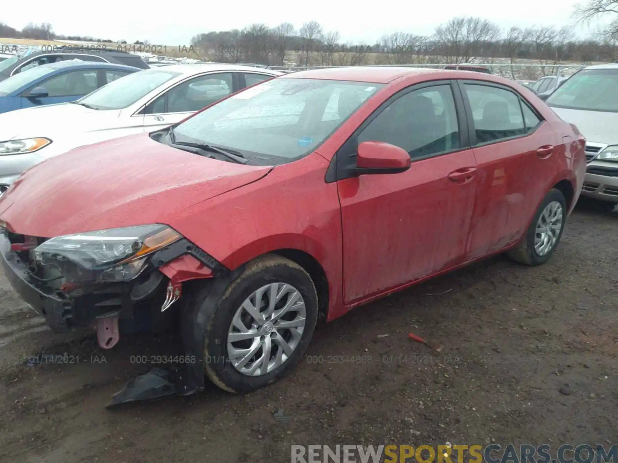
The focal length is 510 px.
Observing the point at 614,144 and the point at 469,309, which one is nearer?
the point at 469,309

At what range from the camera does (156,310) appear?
2497 mm

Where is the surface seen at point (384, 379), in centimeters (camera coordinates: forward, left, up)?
(301, -44, -87)

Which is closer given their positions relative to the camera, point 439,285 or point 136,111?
point 439,285

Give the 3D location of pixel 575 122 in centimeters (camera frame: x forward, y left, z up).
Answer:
(686, -353, 144)

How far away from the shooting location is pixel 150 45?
4028 cm

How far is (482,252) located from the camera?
157 inches

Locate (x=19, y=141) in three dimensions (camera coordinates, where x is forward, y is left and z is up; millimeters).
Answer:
(5015, 2858, 890)

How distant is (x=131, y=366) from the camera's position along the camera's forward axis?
117 inches

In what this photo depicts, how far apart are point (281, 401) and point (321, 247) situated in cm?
86

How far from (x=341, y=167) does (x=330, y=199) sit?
0.21 m

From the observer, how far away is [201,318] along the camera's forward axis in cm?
248

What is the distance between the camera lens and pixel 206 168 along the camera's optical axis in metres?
2.83

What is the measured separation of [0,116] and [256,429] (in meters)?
4.93

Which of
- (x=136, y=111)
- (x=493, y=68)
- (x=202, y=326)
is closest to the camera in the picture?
(x=202, y=326)

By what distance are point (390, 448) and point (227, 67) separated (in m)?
5.27

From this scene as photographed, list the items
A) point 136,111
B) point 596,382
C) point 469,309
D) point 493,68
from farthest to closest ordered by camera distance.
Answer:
point 493,68, point 136,111, point 469,309, point 596,382

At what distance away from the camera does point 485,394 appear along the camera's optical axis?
291 centimetres

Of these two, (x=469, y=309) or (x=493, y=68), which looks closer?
(x=469, y=309)

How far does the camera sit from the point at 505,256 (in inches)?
190

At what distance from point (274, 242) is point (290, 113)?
3.94ft

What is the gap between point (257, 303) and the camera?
2.65 metres

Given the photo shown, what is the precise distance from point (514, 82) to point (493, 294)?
1775 mm
